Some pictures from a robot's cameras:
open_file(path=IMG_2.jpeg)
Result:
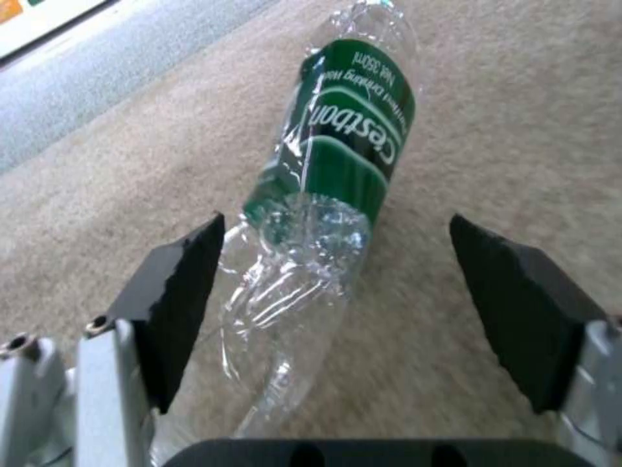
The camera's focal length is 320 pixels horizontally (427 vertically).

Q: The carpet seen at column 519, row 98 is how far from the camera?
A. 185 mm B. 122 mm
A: A.
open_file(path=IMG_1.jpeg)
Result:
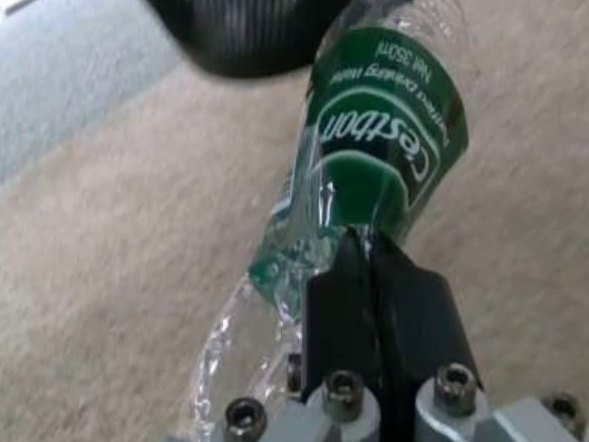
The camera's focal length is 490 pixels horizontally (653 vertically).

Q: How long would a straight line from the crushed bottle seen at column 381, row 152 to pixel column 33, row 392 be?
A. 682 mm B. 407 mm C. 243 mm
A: C.
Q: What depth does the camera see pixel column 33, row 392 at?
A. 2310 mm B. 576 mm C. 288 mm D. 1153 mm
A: C.
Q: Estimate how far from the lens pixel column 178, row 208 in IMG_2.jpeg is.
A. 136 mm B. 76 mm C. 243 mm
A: C.
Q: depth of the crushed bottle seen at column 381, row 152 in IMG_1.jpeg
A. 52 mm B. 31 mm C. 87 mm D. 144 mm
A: D.
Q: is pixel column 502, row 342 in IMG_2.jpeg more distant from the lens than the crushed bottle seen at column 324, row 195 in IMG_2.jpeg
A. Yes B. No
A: B.
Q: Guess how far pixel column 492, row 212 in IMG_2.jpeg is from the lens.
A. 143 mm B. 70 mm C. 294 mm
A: A.
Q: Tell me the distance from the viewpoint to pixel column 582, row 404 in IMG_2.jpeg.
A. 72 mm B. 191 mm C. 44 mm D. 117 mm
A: A.
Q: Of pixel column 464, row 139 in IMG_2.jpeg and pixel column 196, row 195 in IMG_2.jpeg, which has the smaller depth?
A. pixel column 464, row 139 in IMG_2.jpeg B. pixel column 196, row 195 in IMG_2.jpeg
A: A.
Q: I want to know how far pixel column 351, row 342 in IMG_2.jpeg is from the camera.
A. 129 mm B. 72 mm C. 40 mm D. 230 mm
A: A.
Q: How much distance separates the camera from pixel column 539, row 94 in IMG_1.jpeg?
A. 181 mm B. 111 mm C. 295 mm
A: C.
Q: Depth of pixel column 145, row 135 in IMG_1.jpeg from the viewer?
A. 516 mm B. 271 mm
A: A.
